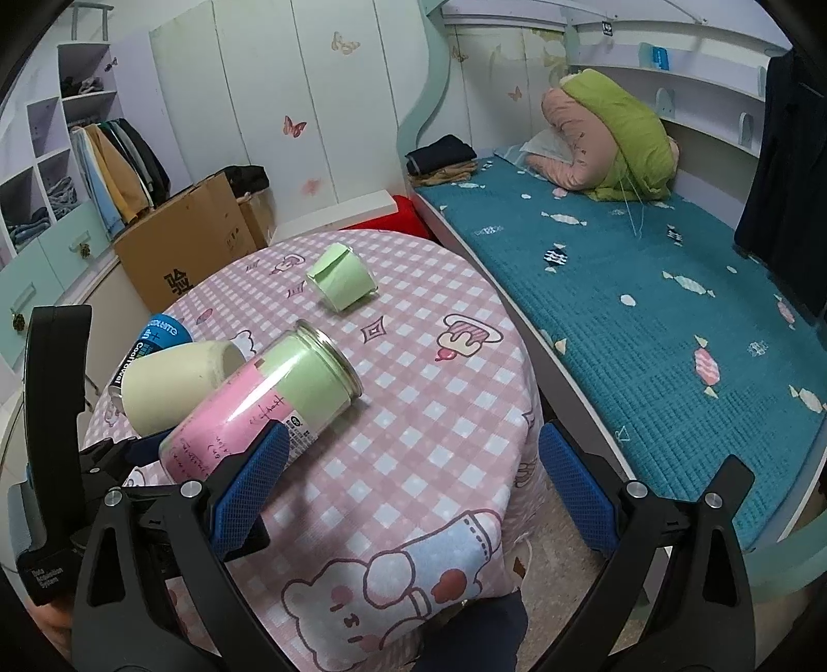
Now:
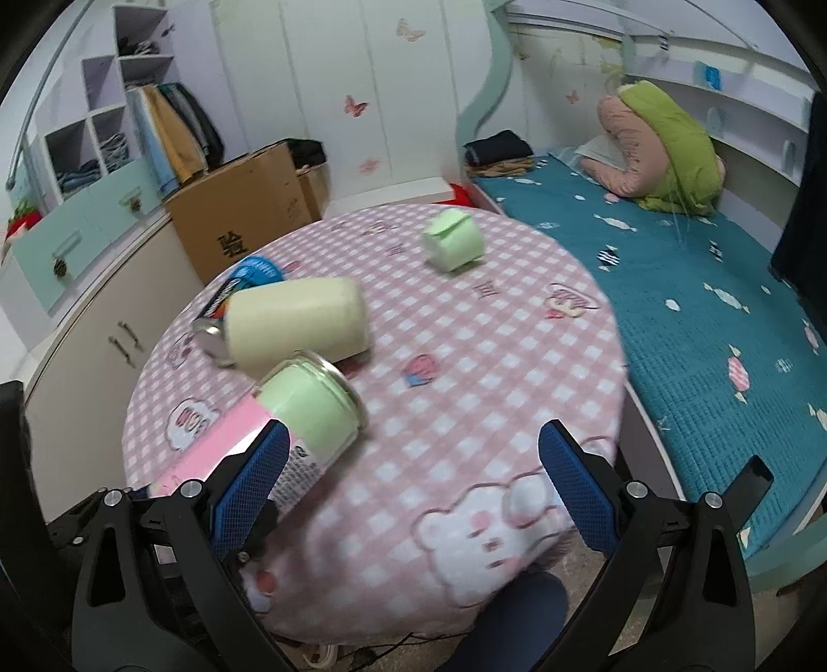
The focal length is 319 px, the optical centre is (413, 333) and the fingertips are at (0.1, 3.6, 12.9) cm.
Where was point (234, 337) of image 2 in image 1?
[128, 406]
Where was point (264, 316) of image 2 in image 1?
[149, 384]
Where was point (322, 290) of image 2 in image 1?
[193, 356]
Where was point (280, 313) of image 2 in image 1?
[162, 381]
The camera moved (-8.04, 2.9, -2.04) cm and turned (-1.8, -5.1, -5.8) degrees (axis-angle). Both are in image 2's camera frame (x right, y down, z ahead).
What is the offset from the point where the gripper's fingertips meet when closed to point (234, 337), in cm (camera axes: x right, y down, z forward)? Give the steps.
In image 1: (128, 406)
Lens distortion: too large to triangulate
Depth ≈ 21.4 cm
Right of the camera ≈ -13.6 cm
Down from the camera ≈ 0.4 cm
Offset = (right, down, depth) - fingertips = (-13.6, 0.4, 21.4) - (0.1, 3.6, 12.9) = (-13.7, -3.2, 8.5) cm
Is that point where the fingertips would close? no
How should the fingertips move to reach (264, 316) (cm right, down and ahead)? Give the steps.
In image 1: (149, 384)
Lens distortion: too large to triangulate
Depth ≈ 21.7 cm
Right of the camera ≈ -11.1 cm
Down from the camera ≈ -1.2 cm
Offset = (right, down, depth) - fingertips = (-11.1, -1.2, 21.7) - (0.1, 3.6, 12.9) = (-11.2, -4.8, 8.8) cm
Is that point where the fingertips would close? no
